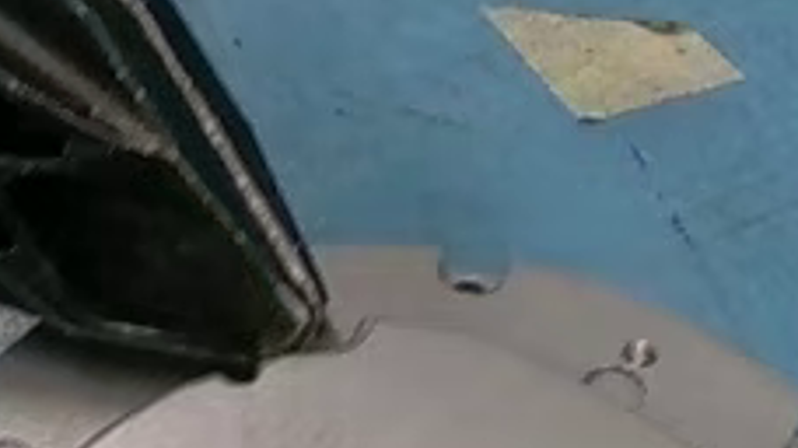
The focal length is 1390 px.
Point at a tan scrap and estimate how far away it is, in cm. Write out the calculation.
Position in the image: (607, 61)
Edge pixels: (521, 60), (737, 82)
Apparent span = √((737 - 521)² + (82 - 60)²) = 217 px
True span ≈ 2.9 cm
Distance from the camera = focal length · true span / apparent span = 1390 · 2.9 / 217 = 18.6 cm
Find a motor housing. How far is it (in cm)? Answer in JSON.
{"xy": [593, 379], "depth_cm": 11.1}
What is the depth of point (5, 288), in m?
0.115
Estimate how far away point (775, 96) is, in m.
0.183
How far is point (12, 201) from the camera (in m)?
0.108
